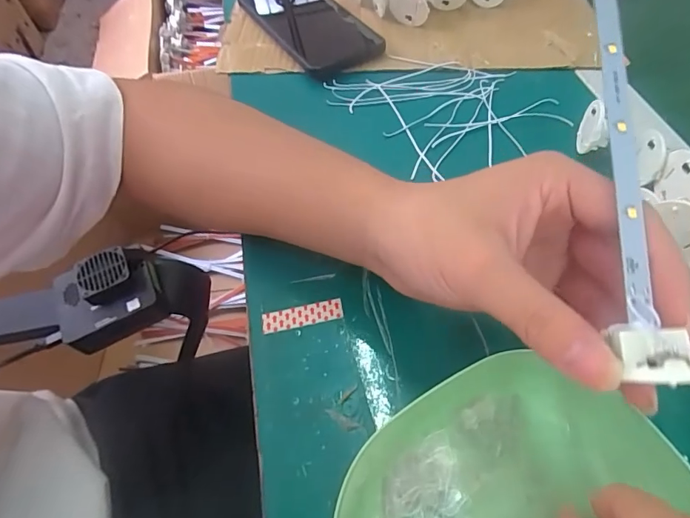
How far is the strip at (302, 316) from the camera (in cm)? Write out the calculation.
Edges: (261, 325), (342, 308)
Actual size ≈ 4.7 cm
Apparent size = √((342 - 261)² + (325 - 308)²) = 83 px
Focal length ≈ 450 px
Distance from the camera = focal length × actual size / apparent size = 450 × 4.7 / 83 = 25.5 cm
